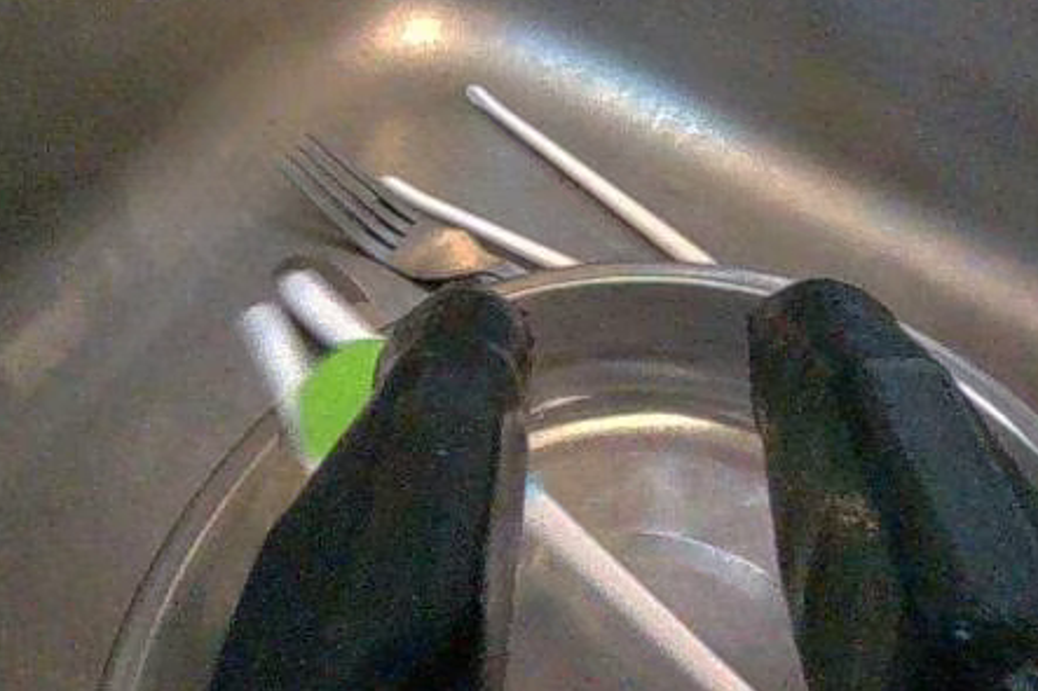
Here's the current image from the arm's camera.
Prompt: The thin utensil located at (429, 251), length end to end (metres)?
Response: Somewhere around 0.064 m.

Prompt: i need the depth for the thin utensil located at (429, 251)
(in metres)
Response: Roughly 0.275 m.

